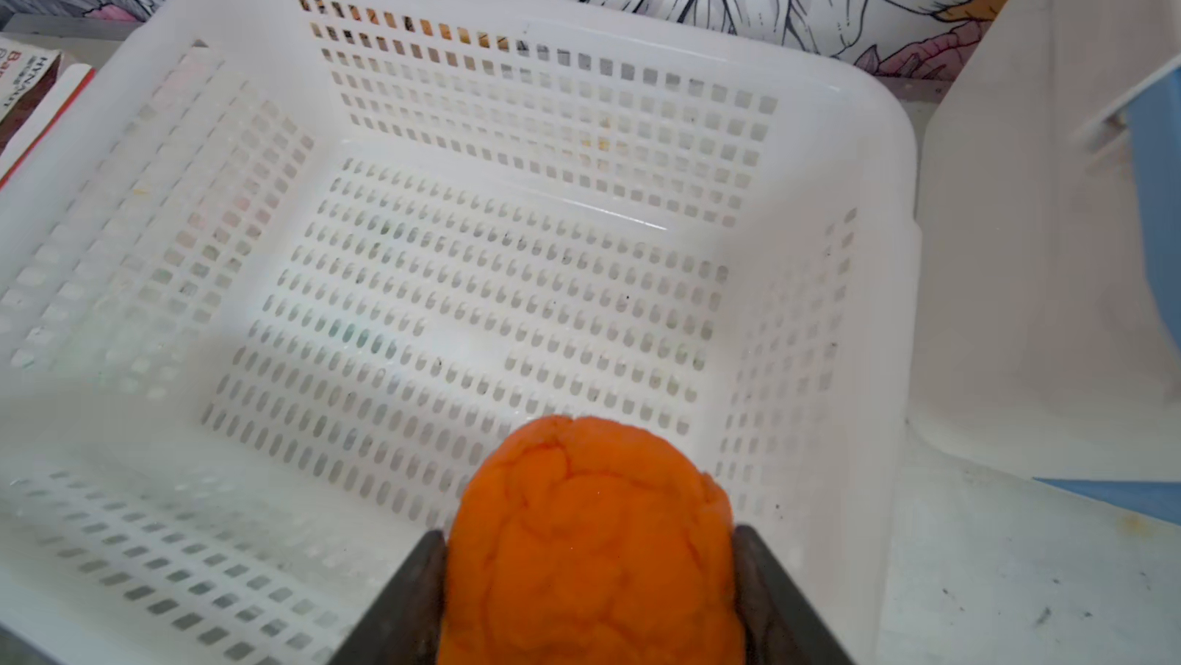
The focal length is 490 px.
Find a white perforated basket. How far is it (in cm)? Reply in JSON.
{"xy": [395, 212], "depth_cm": 31.6}
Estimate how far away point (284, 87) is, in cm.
30.6
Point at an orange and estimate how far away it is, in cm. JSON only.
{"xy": [591, 571], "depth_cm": 7.8}
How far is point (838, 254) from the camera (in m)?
0.20
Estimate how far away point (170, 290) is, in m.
0.28
